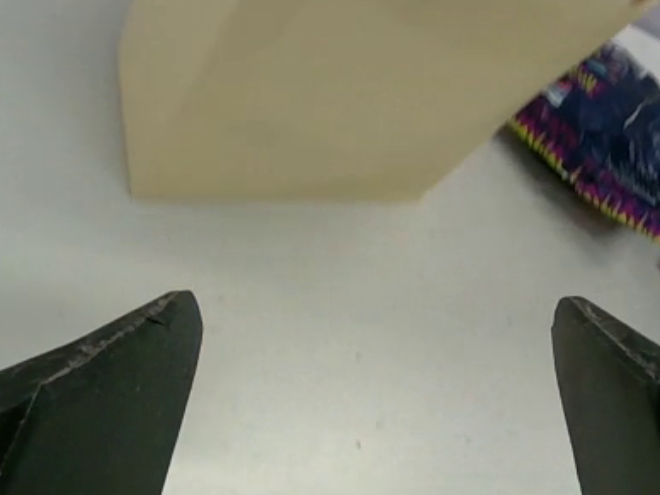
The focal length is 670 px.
Question: If you measured from the camera, would the spot at (264,477) or the spot at (473,359) be closer? Use a full sentence.
Answer: The nearer to the camera, of the spot at (264,477) and the spot at (473,359), is the spot at (264,477).

Question: How far does the camera sit from the spot at (500,472)? Use a full sentence.
Answer: Relative to the camera, the spot at (500,472) sits at a depth of 17.5 in.

Question: Check which of the spot at (315,87) and the spot at (109,293) is farther from the camera. Use a full sentence.
Answer: Of the two, the spot at (315,87) and the spot at (109,293), the farther is the spot at (109,293).

Question: What depth does the camera see the spot at (614,142) at? Use a full sentence.
Answer: The spot at (614,142) has a depth from the camera of 21.1 in.

Question: Find the distance between the spot at (572,313) and the camera. Use a full sentence.
Answer: Relative to the camera, the spot at (572,313) sits at a depth of 5.1 in.

